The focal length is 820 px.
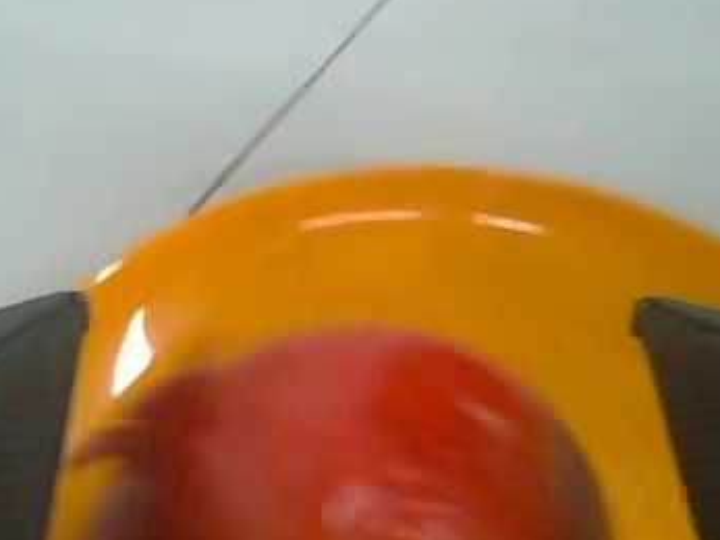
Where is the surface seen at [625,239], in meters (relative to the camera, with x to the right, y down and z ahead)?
(0.063, -0.007, 0.202)

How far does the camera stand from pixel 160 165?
0.225 meters

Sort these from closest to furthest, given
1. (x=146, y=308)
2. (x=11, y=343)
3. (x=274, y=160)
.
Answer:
1. (x=11, y=343)
2. (x=146, y=308)
3. (x=274, y=160)

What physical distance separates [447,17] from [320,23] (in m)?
0.045

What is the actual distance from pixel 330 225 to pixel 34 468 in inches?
5.11

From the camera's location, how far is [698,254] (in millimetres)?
199

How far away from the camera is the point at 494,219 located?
0.679 ft

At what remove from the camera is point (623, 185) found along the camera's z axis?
23.9cm

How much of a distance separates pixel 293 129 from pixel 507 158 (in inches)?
2.47

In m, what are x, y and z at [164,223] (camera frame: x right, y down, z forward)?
(-0.051, -0.012, 0.211)

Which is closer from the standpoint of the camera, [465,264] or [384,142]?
[465,264]

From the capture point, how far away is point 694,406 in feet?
0.305

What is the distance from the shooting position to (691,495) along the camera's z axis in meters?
0.093

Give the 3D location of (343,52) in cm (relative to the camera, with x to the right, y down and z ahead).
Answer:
(-0.6, -7.1, 26.7)

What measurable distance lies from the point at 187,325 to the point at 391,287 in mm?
49

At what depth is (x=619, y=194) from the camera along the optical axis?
237 mm

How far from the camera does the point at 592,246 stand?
203 millimetres

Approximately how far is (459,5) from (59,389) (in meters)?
0.240

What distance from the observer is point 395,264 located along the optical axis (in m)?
0.200

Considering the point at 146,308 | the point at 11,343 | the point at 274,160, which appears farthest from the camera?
the point at 274,160

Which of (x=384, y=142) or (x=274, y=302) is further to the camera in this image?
(x=384, y=142)

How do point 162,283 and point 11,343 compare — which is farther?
point 162,283

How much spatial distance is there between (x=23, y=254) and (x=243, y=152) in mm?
68
